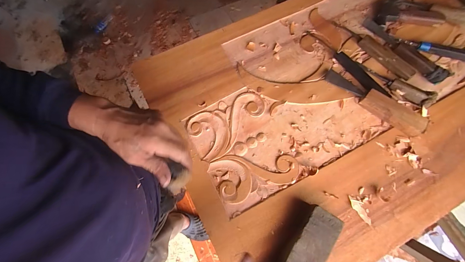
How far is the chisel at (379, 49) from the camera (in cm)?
51.6
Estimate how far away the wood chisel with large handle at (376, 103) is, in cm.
46.9
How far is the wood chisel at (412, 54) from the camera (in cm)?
51.5
